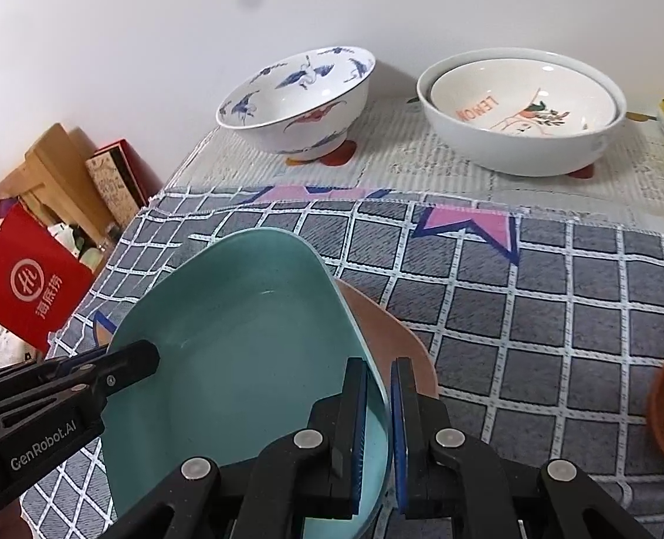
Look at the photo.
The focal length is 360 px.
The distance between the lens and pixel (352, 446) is 7.2 cm.
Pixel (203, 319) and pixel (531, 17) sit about 42.2 cm from each other.
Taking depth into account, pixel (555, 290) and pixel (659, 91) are 33.4 cm apart.
